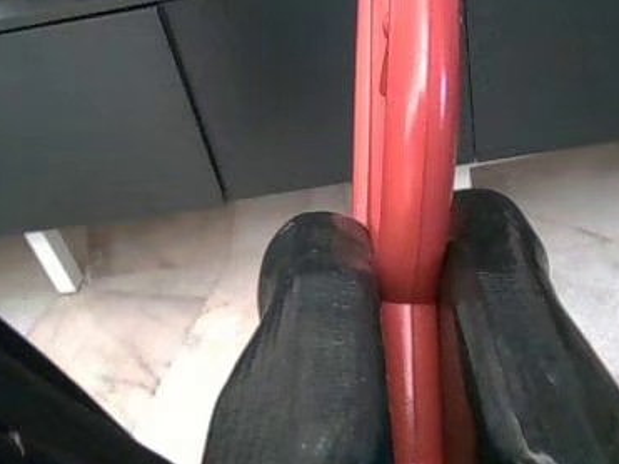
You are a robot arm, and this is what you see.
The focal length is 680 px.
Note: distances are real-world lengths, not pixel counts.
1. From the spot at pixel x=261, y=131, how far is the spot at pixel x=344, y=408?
93.3cm.
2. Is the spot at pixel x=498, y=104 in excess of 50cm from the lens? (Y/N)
Y.
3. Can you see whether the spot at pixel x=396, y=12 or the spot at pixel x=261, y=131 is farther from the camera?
The spot at pixel x=261, y=131.
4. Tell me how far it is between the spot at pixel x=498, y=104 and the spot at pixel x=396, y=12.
90.3cm.
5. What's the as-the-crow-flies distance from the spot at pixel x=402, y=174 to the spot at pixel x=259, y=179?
96.3cm.
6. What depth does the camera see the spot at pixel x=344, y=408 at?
6.0cm.
